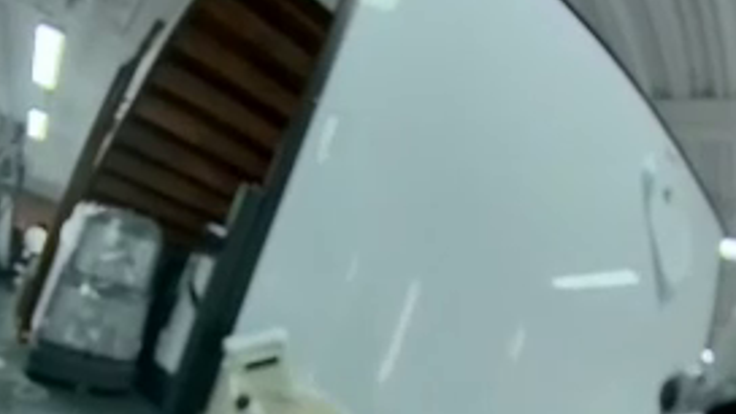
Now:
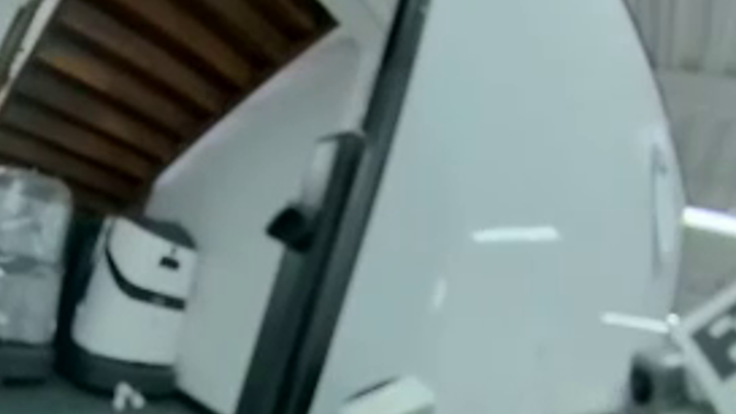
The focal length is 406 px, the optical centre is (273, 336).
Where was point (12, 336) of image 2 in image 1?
[102, 352]
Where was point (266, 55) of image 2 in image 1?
hidden
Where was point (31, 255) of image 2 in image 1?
[123, 283]
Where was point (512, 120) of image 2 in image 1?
[415, 159]
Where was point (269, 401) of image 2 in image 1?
[199, 335]
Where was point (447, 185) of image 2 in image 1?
[342, 210]
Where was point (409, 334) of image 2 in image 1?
[311, 309]
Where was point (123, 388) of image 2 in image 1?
hidden
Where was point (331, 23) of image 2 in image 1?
hidden
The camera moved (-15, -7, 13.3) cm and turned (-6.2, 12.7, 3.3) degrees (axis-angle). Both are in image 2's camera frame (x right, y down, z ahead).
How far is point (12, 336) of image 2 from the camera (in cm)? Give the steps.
Same point in image 1: (102, 352)
Lens distortion: too large to triangulate
Depth by eye ≈ 187.9 cm
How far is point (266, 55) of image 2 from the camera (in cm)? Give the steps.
Same point in image 1: hidden, so can't triangulate
Depth by eye ≈ 216.0 cm
